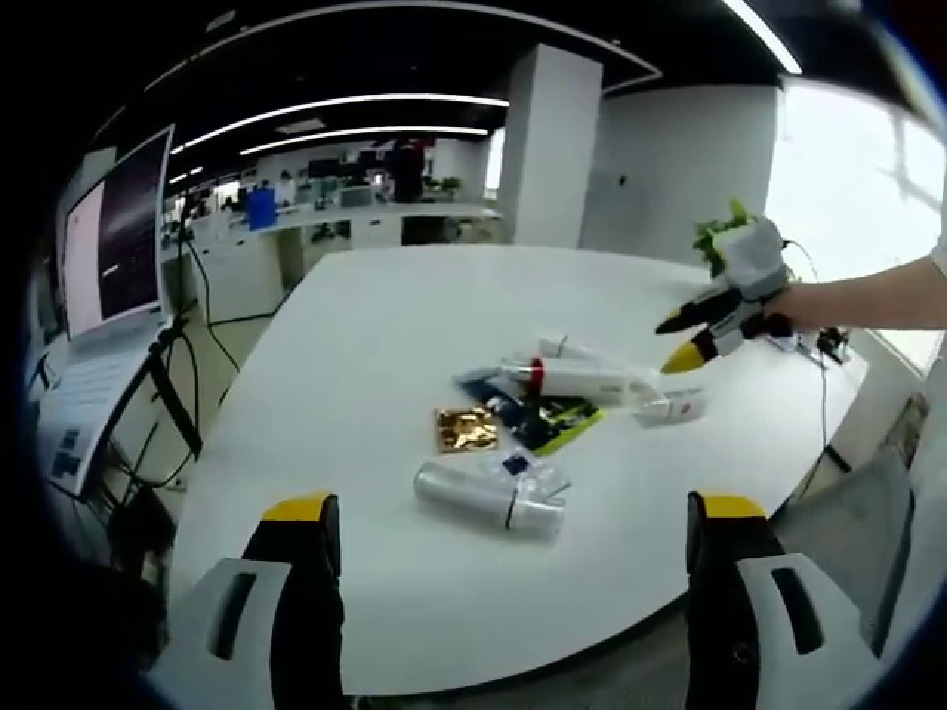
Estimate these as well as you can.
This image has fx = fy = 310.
- the gold foil packet camera range: 12.7 in.
- width of the gold foil packet: 2.5 in.
